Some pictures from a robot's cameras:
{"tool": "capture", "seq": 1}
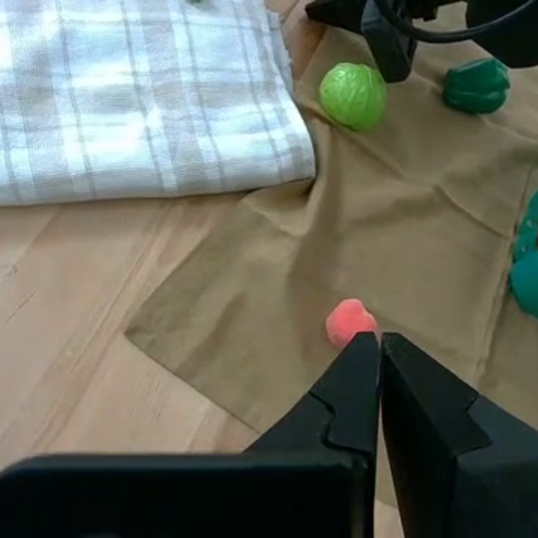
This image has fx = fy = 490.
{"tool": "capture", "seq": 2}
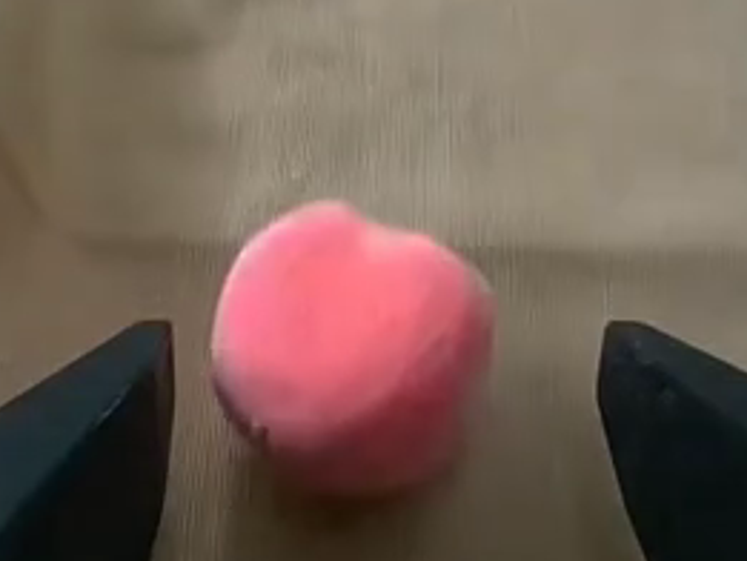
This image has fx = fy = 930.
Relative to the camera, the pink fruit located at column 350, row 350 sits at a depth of 9.6 cm.
